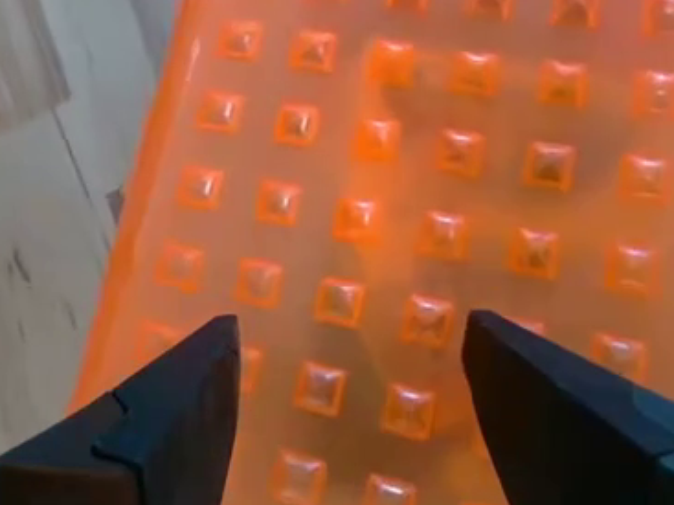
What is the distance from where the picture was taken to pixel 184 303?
0.410ft

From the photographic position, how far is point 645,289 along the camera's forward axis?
112 mm

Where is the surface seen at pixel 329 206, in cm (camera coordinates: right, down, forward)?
(-0.2, -1.0, 12.4)

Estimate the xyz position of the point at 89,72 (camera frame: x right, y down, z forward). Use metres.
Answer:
(-0.076, -0.055, 0.177)

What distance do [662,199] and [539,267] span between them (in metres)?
0.026

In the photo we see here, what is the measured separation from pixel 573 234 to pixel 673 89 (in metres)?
0.034

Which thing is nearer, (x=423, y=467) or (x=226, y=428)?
(x=226, y=428)

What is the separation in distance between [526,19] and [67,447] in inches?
4.51

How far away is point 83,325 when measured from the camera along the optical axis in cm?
16.8

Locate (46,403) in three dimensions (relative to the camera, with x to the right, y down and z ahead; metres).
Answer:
(-0.083, 0.043, 0.166)

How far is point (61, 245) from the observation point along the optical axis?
6.75 inches

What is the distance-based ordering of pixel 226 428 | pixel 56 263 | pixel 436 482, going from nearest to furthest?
1. pixel 226 428
2. pixel 436 482
3. pixel 56 263

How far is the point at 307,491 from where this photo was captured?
11.7 cm

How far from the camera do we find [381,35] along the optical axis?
5.00 inches

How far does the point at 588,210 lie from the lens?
0.381ft

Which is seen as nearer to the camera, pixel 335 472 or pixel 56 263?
pixel 335 472

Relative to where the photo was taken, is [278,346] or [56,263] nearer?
[278,346]

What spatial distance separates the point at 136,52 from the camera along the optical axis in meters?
0.176

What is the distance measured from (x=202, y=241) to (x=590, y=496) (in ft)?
0.283

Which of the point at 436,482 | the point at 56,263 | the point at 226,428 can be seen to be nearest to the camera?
the point at 226,428

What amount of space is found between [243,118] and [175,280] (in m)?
0.038

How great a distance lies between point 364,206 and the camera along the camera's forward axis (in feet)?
0.403
